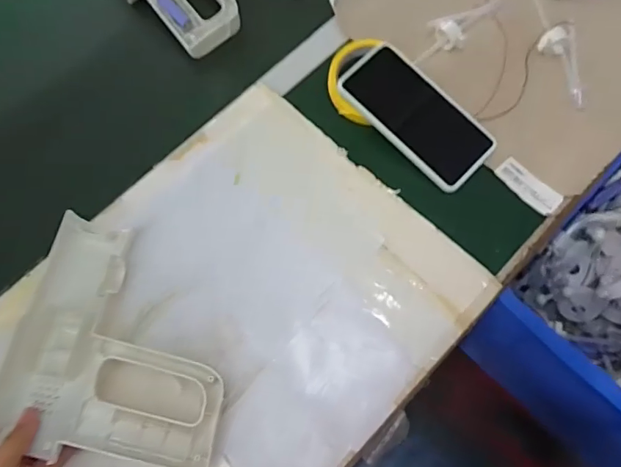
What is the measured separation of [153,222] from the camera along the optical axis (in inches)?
19.15

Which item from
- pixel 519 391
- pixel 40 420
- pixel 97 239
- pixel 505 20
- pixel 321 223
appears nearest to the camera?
pixel 40 420

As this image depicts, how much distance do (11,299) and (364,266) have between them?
0.365m

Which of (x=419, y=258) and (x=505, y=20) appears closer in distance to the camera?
(x=419, y=258)

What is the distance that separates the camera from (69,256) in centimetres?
44.9

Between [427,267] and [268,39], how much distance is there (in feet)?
1.214

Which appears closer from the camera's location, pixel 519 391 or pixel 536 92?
pixel 536 92

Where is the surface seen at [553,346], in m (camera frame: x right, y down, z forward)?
(0.251, 0.117, 0.493)

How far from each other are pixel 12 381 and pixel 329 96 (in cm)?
41.0

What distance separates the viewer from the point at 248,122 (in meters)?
0.526

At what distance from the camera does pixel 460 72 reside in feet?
1.774

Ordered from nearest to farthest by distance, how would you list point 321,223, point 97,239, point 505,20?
point 97,239 < point 321,223 < point 505,20

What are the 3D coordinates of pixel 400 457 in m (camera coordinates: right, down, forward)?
(0.100, 0.249, 0.532)

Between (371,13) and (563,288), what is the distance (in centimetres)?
41.6

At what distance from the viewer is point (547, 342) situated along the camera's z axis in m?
0.494

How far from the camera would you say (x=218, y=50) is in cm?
60.1

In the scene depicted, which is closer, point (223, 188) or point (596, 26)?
point (223, 188)

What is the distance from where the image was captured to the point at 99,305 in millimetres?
442

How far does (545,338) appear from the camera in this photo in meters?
0.495

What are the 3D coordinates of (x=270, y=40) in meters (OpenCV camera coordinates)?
(-0.053, -0.255, 0.629)

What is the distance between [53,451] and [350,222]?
339 millimetres

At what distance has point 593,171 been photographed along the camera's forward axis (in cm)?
49.4

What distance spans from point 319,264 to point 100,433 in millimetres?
256
